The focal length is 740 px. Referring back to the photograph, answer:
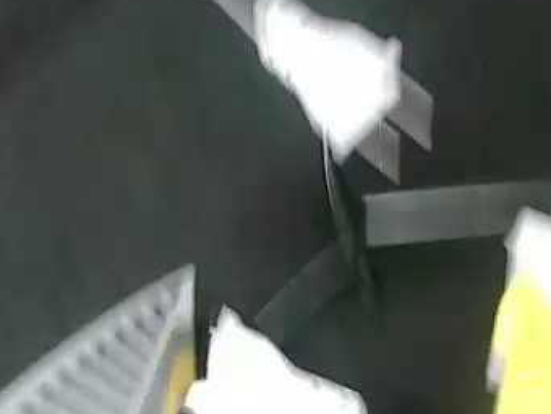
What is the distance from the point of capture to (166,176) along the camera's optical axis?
0.661 feet

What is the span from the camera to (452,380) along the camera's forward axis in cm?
19.4

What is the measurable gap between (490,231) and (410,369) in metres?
0.042

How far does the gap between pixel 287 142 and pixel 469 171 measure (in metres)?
0.050

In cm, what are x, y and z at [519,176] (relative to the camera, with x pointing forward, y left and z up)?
(20.3, -6.6, 0.8)

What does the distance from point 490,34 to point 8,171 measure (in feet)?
0.459

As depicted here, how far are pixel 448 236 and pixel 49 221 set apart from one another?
4.24 inches

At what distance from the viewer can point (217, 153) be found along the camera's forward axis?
7.99 inches

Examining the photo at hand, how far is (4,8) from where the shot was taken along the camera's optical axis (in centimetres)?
20.9

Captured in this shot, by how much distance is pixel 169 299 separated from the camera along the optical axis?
11.8 centimetres

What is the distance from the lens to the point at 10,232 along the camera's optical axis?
0.651 ft

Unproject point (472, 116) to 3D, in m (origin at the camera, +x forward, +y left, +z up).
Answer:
(0.206, -0.054, 0.025)

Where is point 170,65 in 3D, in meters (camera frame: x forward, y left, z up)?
(0.207, 0.030, 0.040)

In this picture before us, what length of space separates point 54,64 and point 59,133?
0.021 m

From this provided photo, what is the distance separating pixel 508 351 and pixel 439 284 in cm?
8.8

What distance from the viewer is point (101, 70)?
206mm

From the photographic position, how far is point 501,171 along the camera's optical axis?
20.3 centimetres

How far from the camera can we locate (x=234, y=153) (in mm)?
203
